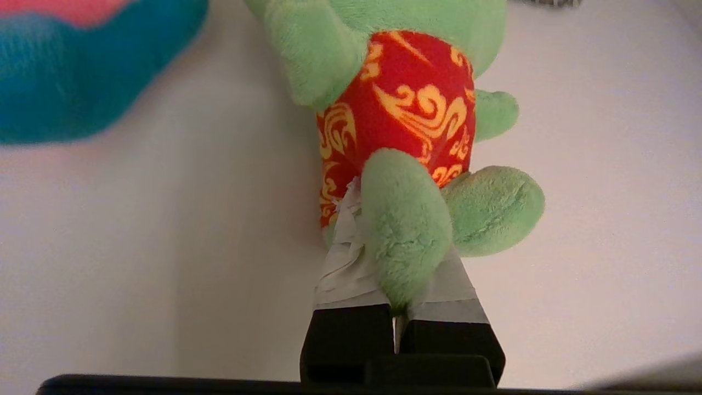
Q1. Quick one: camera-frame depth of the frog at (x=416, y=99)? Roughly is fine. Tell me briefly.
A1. Roughly 117 millimetres.

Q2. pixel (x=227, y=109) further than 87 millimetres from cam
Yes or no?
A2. yes

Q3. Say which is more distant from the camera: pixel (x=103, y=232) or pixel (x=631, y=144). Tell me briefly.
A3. Pixel (x=631, y=144) lies farther out.

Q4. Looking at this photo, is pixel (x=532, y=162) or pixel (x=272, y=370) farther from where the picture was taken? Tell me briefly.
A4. Pixel (x=532, y=162) is farther.

